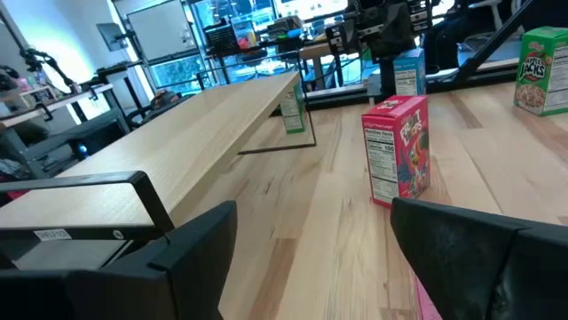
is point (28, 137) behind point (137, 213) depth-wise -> Yes
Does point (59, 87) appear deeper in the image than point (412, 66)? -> Yes
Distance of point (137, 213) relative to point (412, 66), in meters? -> 0.50 m
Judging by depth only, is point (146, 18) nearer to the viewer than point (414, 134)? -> No
